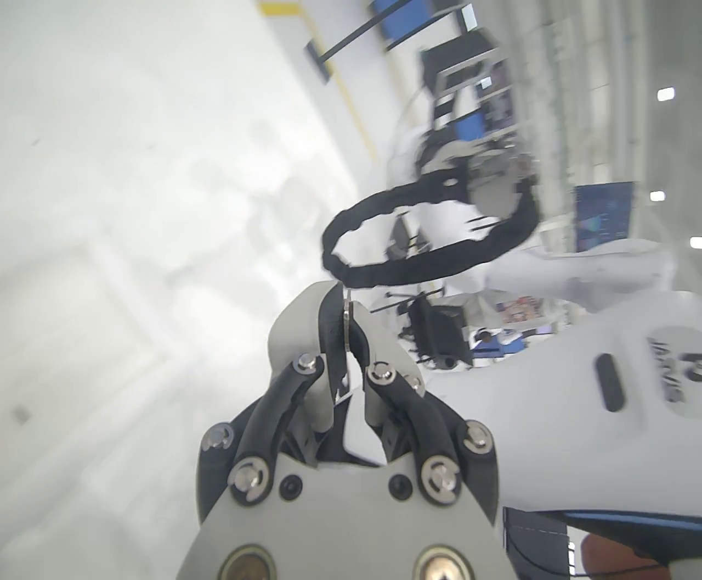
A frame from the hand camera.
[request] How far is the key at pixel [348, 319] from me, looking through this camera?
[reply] Close to 11.6 centimeters.
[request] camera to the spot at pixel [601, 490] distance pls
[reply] The depth is 23.3 centimeters.
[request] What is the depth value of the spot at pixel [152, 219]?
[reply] Maybe 27.6 centimeters.
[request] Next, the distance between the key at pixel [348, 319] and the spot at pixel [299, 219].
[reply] Somewhere around 41.3 centimeters.
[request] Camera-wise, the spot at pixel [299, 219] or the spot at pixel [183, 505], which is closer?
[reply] The spot at pixel [183, 505] is closer to the camera.
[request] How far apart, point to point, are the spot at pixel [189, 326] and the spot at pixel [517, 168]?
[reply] Estimated: 35.6 centimeters.
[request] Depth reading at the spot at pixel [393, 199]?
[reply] 24.8 centimeters or so.
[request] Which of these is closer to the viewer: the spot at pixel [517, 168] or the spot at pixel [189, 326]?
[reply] The spot at pixel [517, 168].
